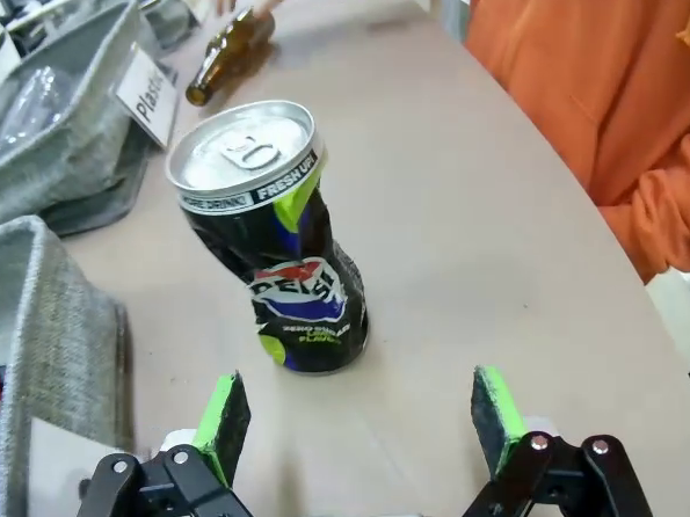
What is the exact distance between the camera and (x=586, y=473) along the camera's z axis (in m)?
0.08

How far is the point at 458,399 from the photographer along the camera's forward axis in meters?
0.20

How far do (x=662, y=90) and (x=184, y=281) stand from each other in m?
0.40

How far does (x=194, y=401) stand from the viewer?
216mm

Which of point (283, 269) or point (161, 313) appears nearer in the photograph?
point (283, 269)

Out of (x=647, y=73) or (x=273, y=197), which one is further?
(x=647, y=73)

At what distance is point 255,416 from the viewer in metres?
0.21

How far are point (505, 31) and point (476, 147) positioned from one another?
0.17 meters

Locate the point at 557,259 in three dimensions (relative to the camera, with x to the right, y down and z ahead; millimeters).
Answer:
(139, 0, 253)

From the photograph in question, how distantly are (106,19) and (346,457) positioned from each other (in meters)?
0.54

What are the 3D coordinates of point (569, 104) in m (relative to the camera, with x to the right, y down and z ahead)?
(0.210, -0.145, 0.338)

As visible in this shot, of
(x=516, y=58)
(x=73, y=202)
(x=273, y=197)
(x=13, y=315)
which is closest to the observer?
(x=273, y=197)

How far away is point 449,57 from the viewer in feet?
1.43

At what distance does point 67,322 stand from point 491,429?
0.636 feet

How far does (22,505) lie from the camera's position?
4.12 inches

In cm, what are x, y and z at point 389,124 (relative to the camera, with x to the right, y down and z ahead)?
(3.8, -11.8, 35.6)

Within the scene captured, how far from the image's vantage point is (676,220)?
0.885 feet

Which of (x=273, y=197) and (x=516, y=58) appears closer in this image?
(x=273, y=197)

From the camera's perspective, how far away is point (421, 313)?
23.8cm

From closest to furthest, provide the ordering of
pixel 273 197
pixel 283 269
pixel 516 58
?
pixel 273 197 → pixel 283 269 → pixel 516 58

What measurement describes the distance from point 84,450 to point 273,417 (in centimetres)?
9.8

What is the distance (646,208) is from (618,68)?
0.403 ft

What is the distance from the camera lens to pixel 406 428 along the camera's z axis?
0.20m
